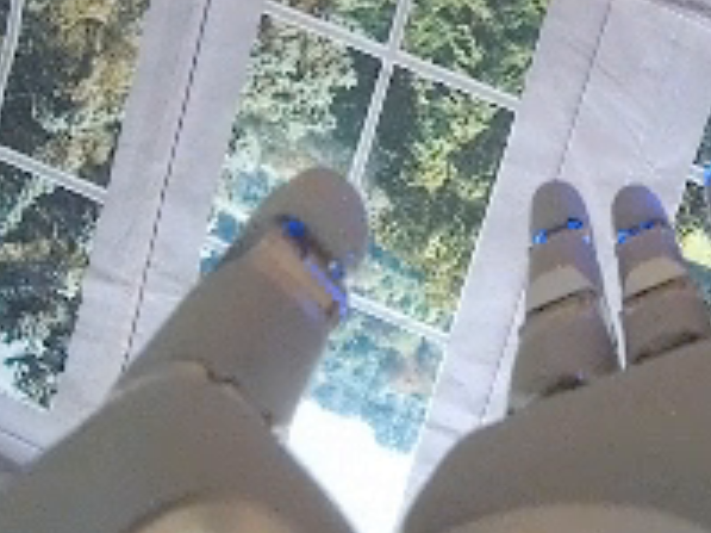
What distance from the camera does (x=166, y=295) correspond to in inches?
32.12

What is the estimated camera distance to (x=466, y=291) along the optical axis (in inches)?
27.33

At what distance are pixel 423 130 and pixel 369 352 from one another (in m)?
0.18

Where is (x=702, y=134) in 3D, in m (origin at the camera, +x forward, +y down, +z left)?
(0.583, -0.093, -0.267)

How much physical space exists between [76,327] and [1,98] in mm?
197

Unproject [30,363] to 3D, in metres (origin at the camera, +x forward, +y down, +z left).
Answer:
(0.891, 0.073, 0.270)

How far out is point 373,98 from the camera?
695mm

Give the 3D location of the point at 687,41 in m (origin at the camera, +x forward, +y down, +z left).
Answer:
(0.574, -0.160, -0.253)

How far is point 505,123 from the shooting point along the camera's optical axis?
25.60 inches

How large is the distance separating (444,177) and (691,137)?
20.8 cm

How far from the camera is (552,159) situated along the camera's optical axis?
0.64 meters

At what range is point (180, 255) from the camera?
0.80m

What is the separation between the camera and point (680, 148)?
593 mm

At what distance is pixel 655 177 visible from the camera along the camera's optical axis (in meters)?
0.61

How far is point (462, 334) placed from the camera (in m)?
0.70
